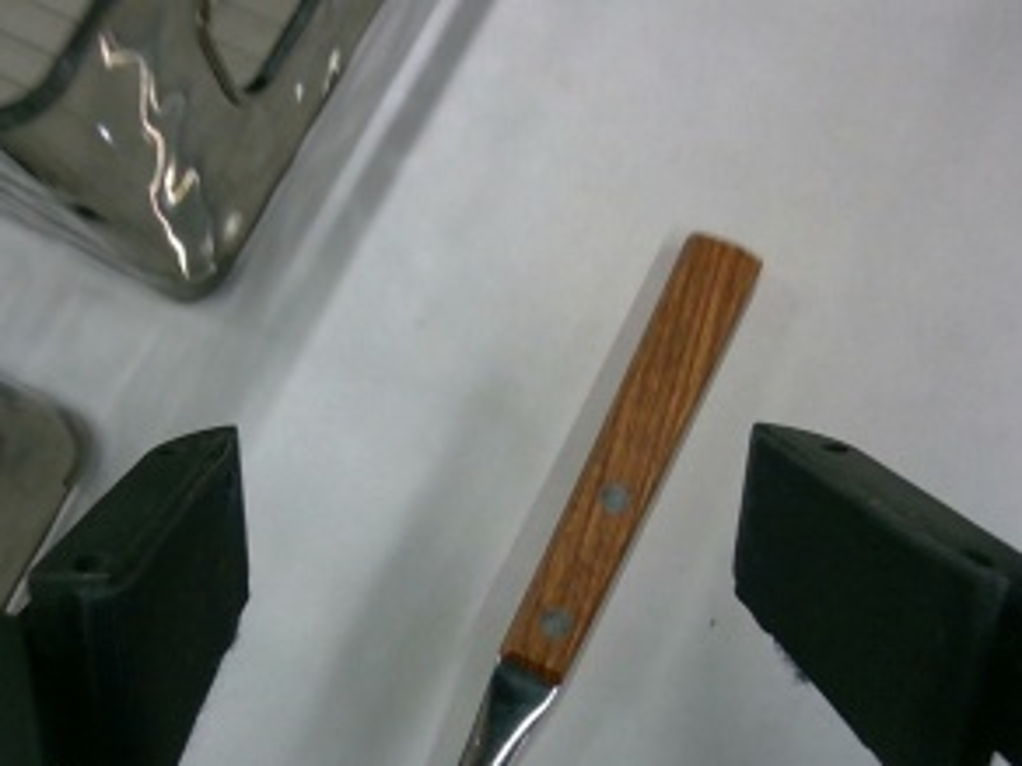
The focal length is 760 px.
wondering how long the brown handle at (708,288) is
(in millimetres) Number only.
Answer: 95
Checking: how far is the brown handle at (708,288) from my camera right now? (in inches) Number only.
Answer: 6.2
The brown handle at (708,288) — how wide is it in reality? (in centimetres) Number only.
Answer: 1.5
